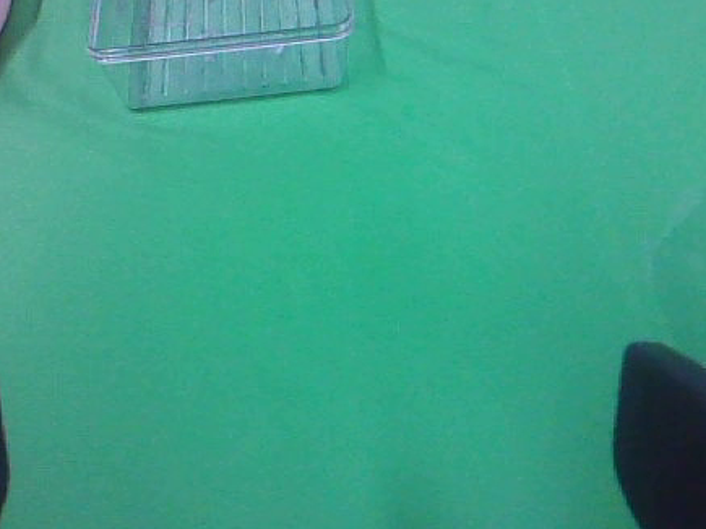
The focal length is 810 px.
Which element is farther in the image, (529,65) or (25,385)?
(529,65)

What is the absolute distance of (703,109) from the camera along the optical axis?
40.7 cm

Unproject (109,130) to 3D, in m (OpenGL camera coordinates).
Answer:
(-0.127, 0.070, -0.415)

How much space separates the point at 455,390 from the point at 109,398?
0.144 meters

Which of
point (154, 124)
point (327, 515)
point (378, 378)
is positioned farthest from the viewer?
point (154, 124)

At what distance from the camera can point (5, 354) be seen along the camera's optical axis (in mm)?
354

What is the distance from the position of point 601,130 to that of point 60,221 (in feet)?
0.877

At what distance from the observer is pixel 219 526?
31.7cm

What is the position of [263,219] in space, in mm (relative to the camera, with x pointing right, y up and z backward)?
(-42, 21, -384)

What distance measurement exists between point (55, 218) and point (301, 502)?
0.596ft

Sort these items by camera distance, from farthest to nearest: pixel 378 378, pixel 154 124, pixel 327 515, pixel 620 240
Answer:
pixel 154 124 > pixel 620 240 > pixel 378 378 > pixel 327 515

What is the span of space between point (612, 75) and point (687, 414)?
34.8cm

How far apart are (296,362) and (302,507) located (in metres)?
0.058

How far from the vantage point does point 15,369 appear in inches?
13.80

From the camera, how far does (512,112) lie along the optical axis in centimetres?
41.1

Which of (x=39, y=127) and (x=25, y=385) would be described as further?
(x=39, y=127)

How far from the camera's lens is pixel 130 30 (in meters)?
0.448

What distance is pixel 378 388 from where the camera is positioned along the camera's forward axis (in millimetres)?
341

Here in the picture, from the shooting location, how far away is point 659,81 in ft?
1.369

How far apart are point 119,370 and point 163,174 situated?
0.104 metres

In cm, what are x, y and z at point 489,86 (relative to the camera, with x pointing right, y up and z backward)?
(7.0, 9.2, -42.1)

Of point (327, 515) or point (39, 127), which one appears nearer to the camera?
point (327, 515)

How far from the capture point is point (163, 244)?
14.93 inches
